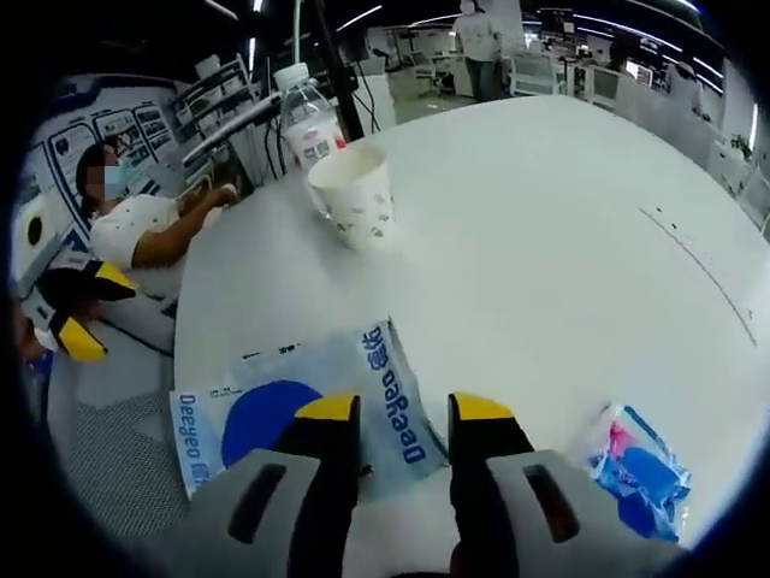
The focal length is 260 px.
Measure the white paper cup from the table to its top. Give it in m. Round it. 0.08 m
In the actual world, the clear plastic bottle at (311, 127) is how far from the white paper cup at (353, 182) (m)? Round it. 0.09 m
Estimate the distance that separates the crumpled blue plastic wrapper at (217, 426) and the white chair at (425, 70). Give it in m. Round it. 4.79 m
